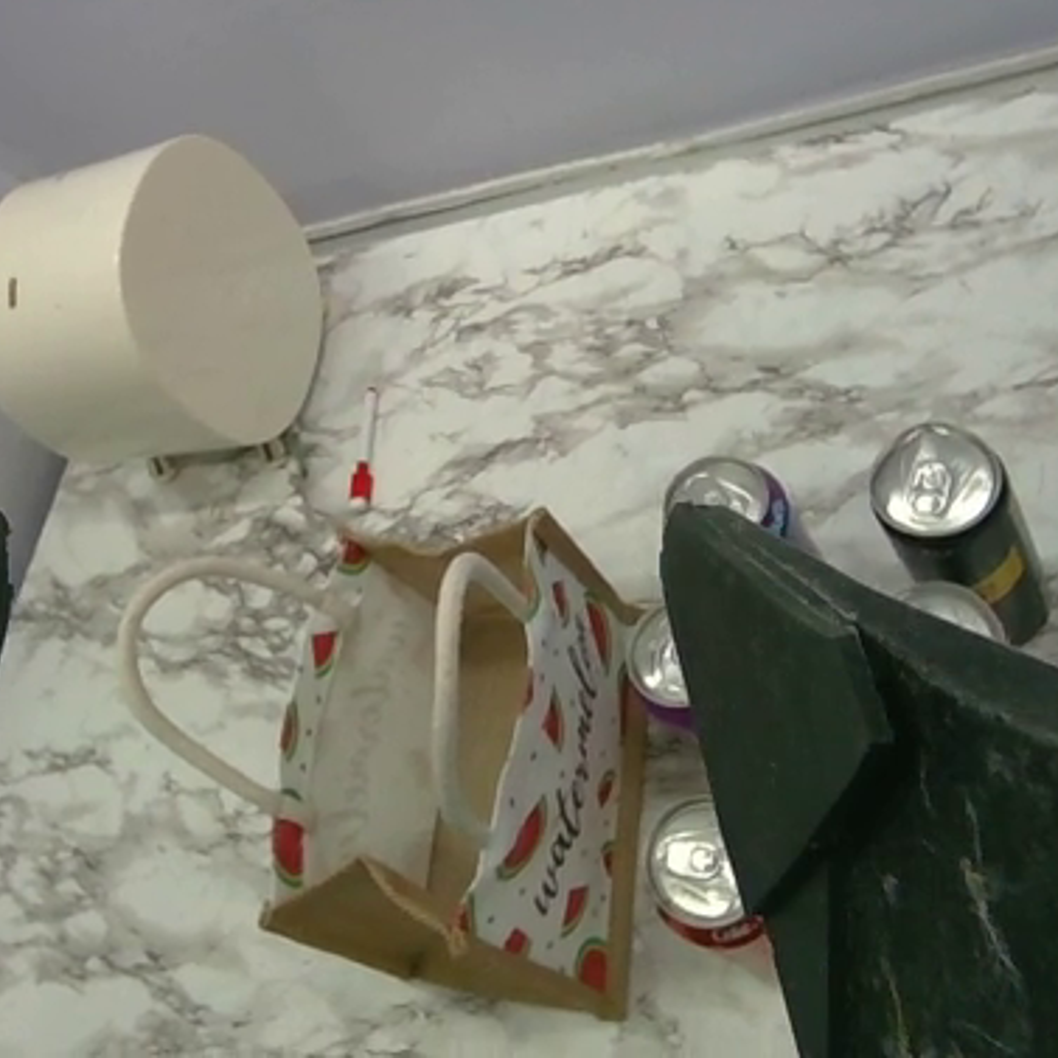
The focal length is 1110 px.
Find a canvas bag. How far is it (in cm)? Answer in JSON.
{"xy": [453, 804], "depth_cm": 45.7}
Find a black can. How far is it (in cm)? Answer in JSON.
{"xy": [938, 489], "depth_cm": 47.1}
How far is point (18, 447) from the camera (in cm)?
107.1
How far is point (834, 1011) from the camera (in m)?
0.098
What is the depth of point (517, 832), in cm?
50.5
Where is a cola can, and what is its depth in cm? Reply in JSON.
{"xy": [691, 862], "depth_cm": 48.0}
